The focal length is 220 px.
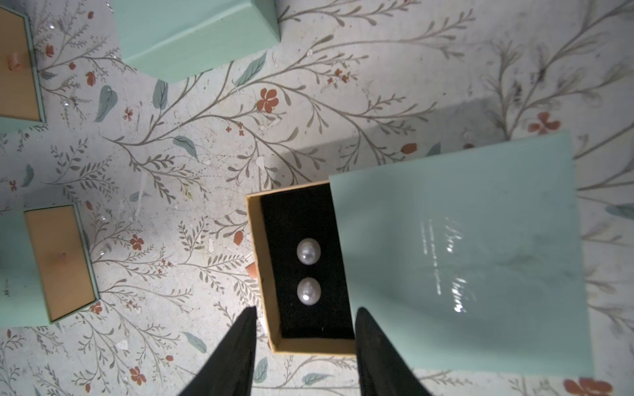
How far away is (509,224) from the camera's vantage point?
0.298 feet

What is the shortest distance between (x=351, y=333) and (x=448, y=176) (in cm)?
9.6

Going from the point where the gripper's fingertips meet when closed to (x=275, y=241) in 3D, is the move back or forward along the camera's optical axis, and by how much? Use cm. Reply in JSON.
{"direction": "forward", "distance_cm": 4.1}

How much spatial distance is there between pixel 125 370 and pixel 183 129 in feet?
0.735

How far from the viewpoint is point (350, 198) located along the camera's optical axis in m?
0.107

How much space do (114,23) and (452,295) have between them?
29.1 cm

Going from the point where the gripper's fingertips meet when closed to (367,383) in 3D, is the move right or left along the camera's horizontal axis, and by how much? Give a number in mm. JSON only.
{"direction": "right", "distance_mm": 21}

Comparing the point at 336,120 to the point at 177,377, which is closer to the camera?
the point at 336,120

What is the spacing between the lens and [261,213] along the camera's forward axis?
135 mm

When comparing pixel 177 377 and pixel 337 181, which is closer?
pixel 337 181

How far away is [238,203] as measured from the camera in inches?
6.48

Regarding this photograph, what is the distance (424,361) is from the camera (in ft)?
0.342

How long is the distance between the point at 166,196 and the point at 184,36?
11.2 cm

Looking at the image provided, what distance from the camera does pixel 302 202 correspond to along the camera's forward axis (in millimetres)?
128

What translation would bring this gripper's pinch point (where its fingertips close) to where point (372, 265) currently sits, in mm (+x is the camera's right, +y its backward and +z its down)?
(31, -12, -19)

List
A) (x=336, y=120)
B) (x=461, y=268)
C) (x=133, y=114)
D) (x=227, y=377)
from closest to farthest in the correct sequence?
1. (x=227, y=377)
2. (x=461, y=268)
3. (x=336, y=120)
4. (x=133, y=114)

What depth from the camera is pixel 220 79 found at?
158mm

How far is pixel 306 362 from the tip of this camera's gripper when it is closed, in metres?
0.093

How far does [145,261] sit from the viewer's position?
0.194 m

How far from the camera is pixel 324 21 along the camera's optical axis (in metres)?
0.136

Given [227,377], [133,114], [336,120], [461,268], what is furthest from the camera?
[133,114]

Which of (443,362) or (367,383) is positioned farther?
(443,362)

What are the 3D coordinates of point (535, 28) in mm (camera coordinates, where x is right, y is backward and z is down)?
(114, -110, -77)

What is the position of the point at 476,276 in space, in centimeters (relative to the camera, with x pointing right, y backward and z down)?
(7.3, -9.6, 3.3)

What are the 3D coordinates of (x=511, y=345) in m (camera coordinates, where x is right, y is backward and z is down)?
(0.087, -0.094, 0.060)

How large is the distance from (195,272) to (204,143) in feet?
0.319

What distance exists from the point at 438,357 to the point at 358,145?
109mm
